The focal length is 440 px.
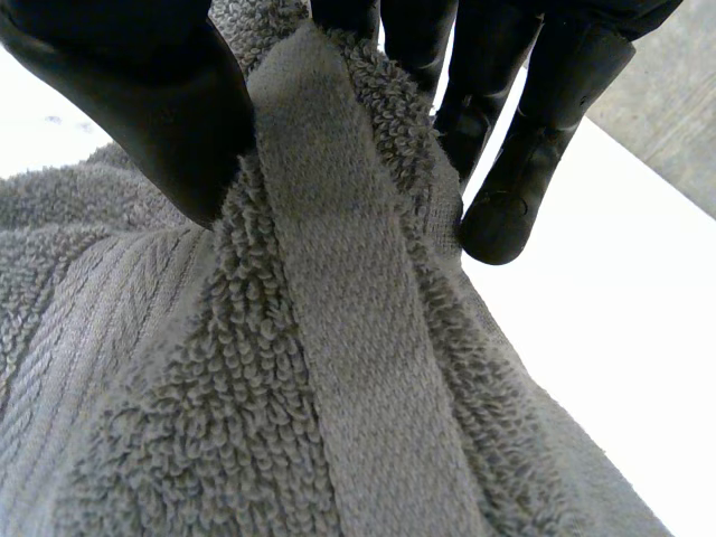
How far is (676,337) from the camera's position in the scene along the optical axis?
41.2 centimetres

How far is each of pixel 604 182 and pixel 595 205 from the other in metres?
0.058

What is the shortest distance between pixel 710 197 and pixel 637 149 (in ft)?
0.364

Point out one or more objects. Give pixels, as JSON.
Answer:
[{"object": "grey terry-cloth towel", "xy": [337, 369]}]

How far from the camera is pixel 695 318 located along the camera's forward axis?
0.430m

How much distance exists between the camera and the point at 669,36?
0.566m

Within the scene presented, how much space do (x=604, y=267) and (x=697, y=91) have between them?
0.300 meters

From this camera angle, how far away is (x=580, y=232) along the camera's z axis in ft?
1.585

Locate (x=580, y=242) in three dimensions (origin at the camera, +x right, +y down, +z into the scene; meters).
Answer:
(0.244, -0.024, 0.473)

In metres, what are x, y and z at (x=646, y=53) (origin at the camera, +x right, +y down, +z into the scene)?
(0.394, -0.285, 0.588)

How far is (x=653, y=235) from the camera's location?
0.505 meters

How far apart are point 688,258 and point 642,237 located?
0.175 ft

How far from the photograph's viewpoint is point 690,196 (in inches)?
22.58

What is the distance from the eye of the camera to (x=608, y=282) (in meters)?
0.444

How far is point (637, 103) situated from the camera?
0.605 meters
